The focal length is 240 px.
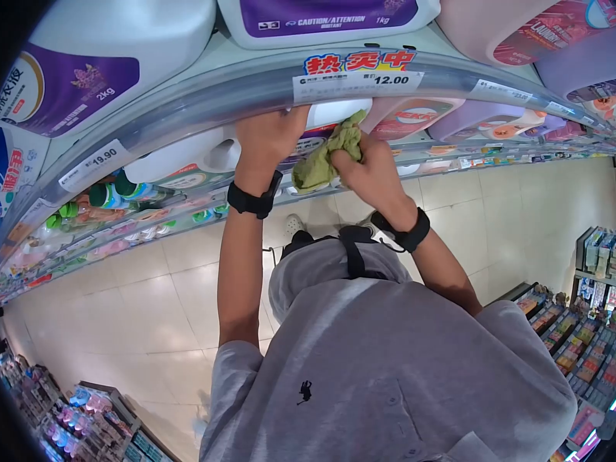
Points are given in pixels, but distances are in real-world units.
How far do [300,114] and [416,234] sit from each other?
21.3cm

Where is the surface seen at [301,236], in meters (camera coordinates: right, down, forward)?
(-0.035, 0.032, 1.328)

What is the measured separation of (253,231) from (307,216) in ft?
3.728

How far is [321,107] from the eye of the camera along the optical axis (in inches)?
10.17

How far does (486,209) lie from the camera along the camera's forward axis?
155.0 cm

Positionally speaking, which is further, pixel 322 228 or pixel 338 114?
pixel 322 228

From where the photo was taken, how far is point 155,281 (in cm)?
138.6

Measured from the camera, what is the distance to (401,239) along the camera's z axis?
0.307 m

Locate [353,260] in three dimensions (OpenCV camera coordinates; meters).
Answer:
(0.083, 0.054, 0.428)

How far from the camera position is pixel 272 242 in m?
1.460

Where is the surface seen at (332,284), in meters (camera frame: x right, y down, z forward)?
(0.039, 0.085, 0.369)

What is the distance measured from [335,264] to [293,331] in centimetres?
18.7

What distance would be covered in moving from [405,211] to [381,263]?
0.202 metres

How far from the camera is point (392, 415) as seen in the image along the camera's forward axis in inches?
6.26

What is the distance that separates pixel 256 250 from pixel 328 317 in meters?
0.133

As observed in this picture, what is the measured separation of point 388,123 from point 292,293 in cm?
35.6

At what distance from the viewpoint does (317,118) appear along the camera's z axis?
0.277 metres

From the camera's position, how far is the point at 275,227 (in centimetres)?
144.4

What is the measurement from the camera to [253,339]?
33.4 cm
